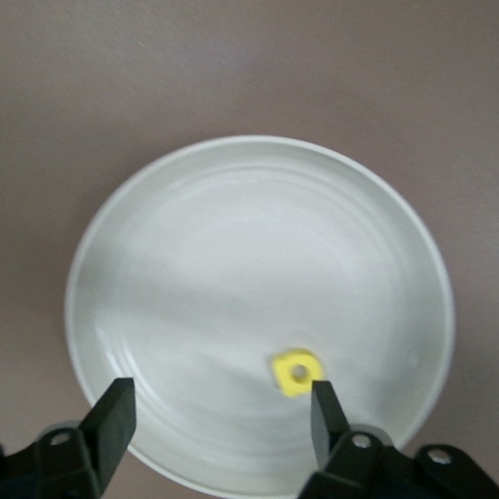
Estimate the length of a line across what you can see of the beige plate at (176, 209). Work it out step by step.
Actual size ≈ 19.9 cm
Opposite edges: (85, 393), (429, 234)
Size in the image = √((429 - 85)² + (393 - 234)²) = 379 px
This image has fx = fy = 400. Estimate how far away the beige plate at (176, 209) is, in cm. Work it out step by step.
Distance = focal length × actual size / size in the image = 400 × 19.9 / 379 = 21.0 cm
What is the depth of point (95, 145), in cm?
22.1
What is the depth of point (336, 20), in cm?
20.2
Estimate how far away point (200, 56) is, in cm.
20.9
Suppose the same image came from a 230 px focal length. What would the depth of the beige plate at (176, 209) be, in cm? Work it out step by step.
Distance = focal length × actual size / size in the image = 230 × 19.9 / 379 = 12.1 cm
